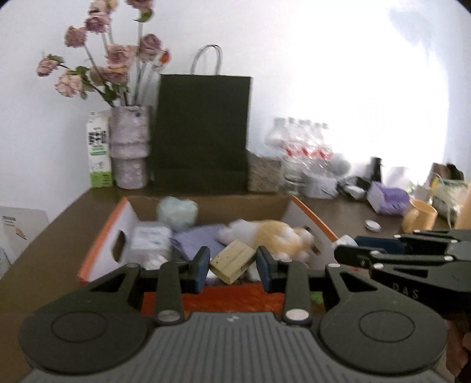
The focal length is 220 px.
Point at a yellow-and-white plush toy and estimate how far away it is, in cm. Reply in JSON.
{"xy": [273, 235], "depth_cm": 27.2}
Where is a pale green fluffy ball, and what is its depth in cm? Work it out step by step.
Pixel: (176, 211)
Opposite edges: (156, 211), (196, 217)
Span in the image = sqrt((196 - 156)**2 + (217 - 211)**2) = 40 px
Actual span ~ 7.0 cm
Depth = focal length * actual span / span in the image = 220 * 7.0 / 40 = 38.5 cm
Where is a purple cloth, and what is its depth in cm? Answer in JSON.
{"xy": [197, 239], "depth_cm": 30.7}
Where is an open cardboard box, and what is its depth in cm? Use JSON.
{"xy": [103, 239], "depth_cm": 25.1}
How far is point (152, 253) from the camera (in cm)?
28.9
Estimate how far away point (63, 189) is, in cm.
68.0
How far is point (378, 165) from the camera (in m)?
0.754
